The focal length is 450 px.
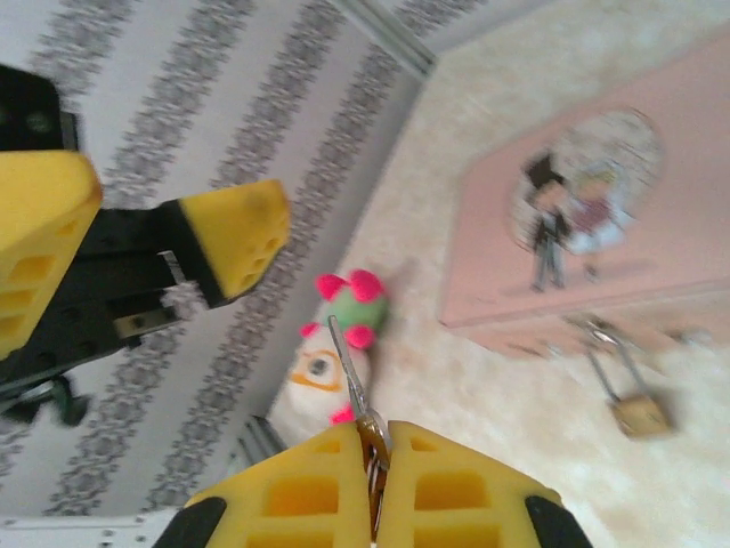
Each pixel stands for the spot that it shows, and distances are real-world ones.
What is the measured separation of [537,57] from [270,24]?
16.80 inches

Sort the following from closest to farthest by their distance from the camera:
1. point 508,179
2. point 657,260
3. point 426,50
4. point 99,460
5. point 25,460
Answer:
point 657,260
point 508,179
point 25,460
point 99,460
point 426,50

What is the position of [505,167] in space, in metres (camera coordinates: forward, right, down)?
(0.390, 0.123, -0.097)

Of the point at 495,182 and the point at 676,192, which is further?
the point at 495,182

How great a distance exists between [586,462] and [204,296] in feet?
0.932

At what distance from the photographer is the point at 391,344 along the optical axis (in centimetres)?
55.9

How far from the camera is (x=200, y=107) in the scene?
693mm

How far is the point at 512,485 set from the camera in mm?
66

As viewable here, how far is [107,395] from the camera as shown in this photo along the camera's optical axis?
2.231 ft

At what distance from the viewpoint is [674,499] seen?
0.269 meters

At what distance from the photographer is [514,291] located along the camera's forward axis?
325mm

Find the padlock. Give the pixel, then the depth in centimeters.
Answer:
[641,416], 28.6 centimeters

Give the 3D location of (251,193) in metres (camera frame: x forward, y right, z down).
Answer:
(0.216, -0.055, -0.041)

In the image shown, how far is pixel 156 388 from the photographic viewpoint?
71.5 centimetres

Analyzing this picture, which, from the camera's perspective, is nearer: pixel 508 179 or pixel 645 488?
pixel 645 488

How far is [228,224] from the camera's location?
0.732 feet

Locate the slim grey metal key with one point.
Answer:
(347, 365)

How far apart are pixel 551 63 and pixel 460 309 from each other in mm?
369

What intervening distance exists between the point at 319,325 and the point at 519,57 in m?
0.448
